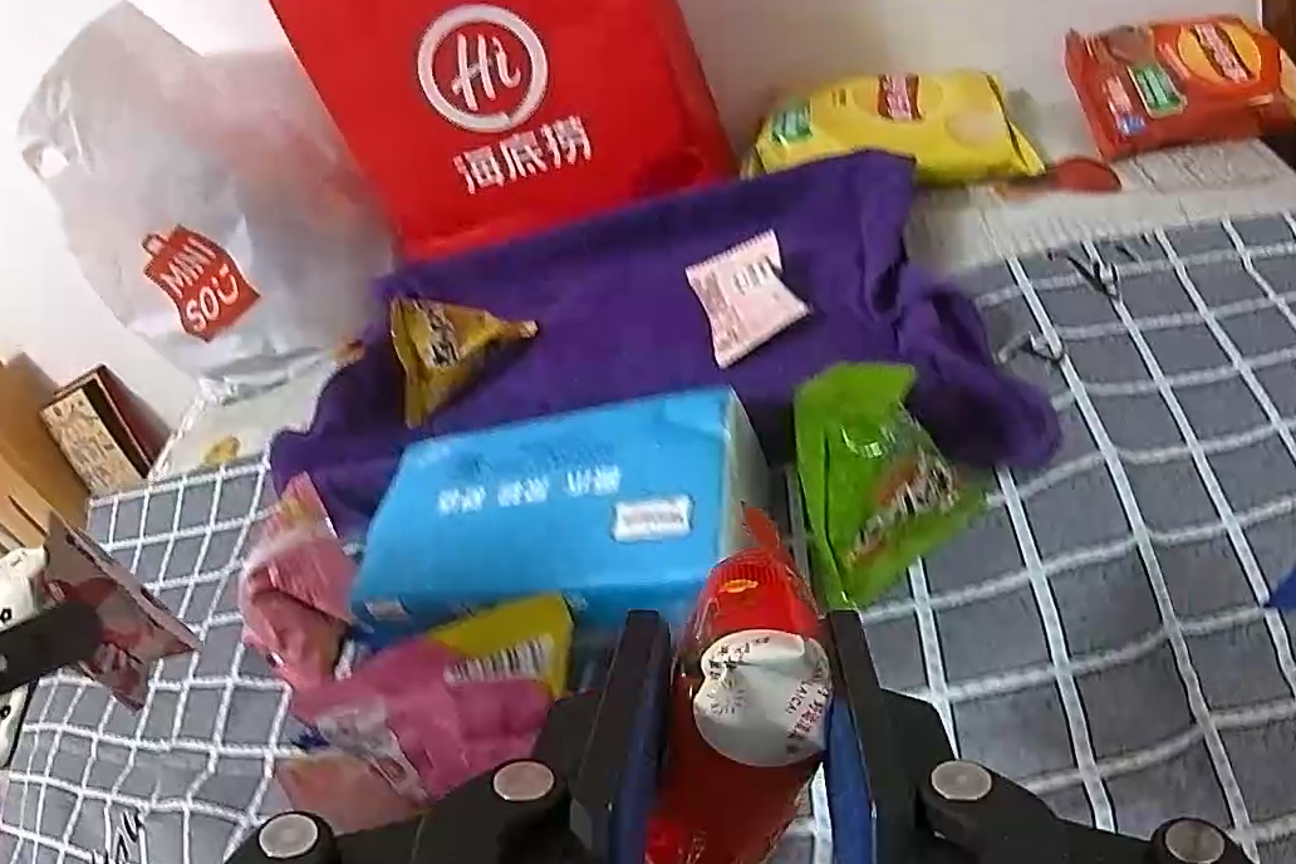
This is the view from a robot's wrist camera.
Q1. The green packet seen at (x=883, y=492): how wide? Roughly is fine.
A1. around 2 inches

Q2. Need depth of the green packet seen at (x=883, y=492) from the camera. Roughly is fine.
A2. around 10 inches

Q3. Compare the depth of the yellow chip bag seen at (x=946, y=118) and the red snack packet seen at (x=750, y=696); which is closer to the camera?
A3. the red snack packet

